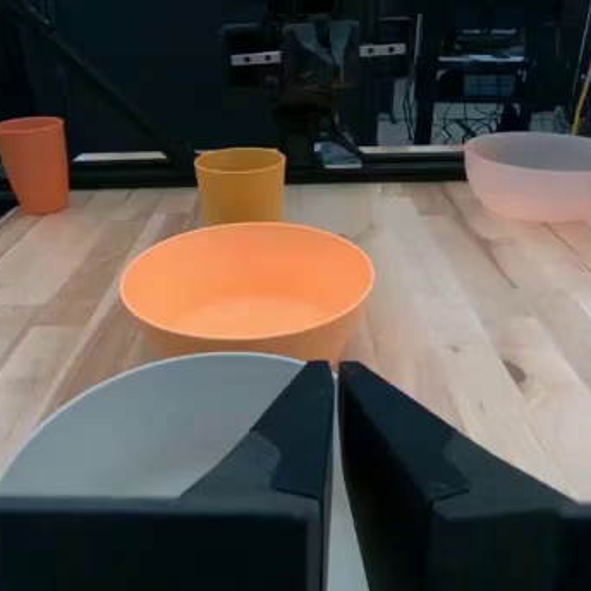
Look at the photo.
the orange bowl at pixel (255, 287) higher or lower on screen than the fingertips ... higher
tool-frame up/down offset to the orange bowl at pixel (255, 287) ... down by 104 mm
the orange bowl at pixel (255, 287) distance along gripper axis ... 329 mm
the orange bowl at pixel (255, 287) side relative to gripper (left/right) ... left
